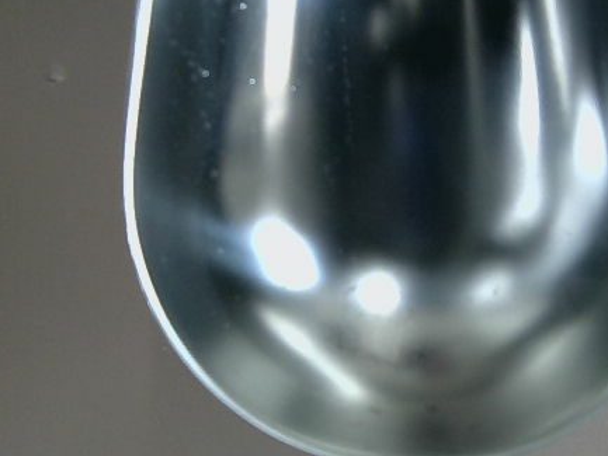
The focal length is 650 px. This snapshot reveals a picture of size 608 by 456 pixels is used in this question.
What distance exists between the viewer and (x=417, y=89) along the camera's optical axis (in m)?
0.134

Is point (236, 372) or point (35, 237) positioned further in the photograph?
point (35, 237)

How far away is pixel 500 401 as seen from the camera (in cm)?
12.0

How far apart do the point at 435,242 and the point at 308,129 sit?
0.115 feet

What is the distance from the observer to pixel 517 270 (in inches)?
5.10

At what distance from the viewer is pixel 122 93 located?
26.0cm

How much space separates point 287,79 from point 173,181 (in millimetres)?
31

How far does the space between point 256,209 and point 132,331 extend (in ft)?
0.528

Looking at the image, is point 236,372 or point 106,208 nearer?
point 236,372

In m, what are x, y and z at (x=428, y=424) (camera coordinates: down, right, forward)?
(0.036, 0.023, 0.116)

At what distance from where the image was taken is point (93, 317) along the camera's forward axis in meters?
0.274

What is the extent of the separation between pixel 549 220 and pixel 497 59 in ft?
0.115

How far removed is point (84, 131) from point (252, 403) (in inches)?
6.97

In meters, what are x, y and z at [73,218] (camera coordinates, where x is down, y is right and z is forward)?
(-0.004, -0.092, 0.268)

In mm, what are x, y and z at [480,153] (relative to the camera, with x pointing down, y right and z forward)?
(-15, 36, 132)

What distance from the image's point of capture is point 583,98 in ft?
0.436

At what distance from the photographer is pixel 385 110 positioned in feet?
0.440

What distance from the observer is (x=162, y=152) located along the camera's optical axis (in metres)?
0.134

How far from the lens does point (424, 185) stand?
0.433ft

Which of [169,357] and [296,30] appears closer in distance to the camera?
[296,30]

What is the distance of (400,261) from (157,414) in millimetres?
186
